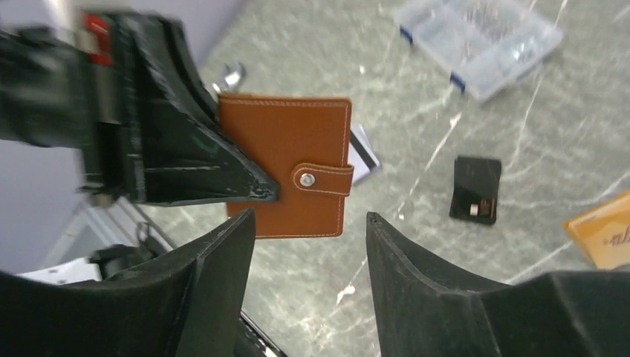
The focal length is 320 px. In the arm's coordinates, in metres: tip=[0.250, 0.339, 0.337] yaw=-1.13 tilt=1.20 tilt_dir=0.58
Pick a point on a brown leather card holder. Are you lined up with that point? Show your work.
Brown leather card holder: pixel (290, 132)
Going straight down, the gripper lands at: (396, 259)
Offset right in the picture ~ -0.021 m
Offset up in the picture ~ 0.058 m
Picture right, in the arm's axes = (cos(yaw), sin(yaw)) = (cos(-1.13), sin(-1.13)) = (0.427, -0.904)
Picture up, in the arm's axes = (-sin(yaw), cos(yaw)) = (0.904, 0.427)
Move = offset right * picture right + offset up * picture up = -0.021 * (0.427, -0.904) + 0.058 * (0.904, 0.427) = (0.043, 0.044) m
Target = tip + move = (0.250, 0.339) + (0.043, 0.044) = (0.293, 0.383) m
Distance to move = sqrt(0.043**2 + 0.044**2) = 0.062 m
Lined up (within 0.02 m)? 0.062 >= 0.02, so no
